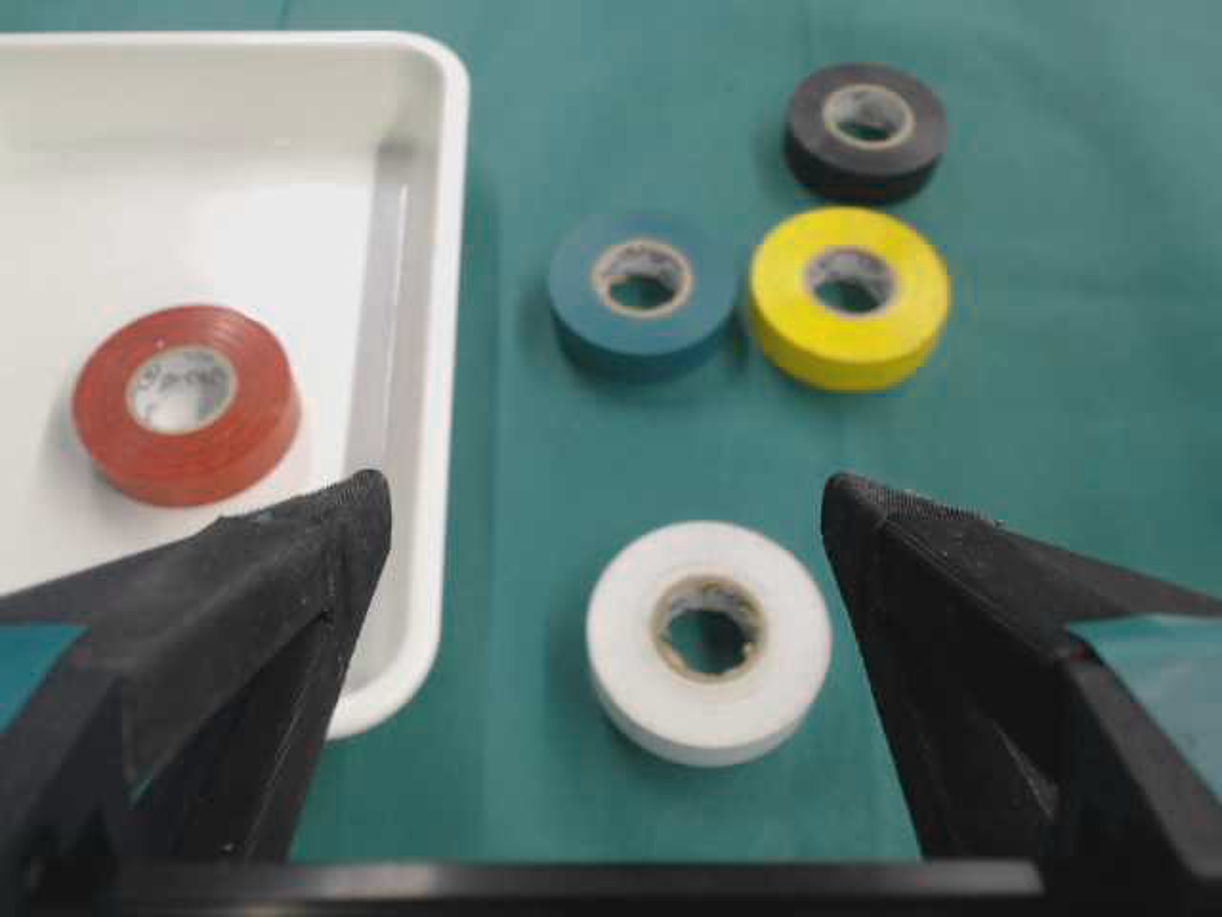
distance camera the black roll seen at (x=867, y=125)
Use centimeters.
52.9 centimeters
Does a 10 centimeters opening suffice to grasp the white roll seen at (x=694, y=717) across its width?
yep
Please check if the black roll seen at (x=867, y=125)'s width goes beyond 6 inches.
nope
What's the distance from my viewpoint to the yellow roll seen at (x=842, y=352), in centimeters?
44.9 centimeters
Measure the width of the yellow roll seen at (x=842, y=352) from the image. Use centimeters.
7.4 centimeters
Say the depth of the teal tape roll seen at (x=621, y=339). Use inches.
17.7 inches
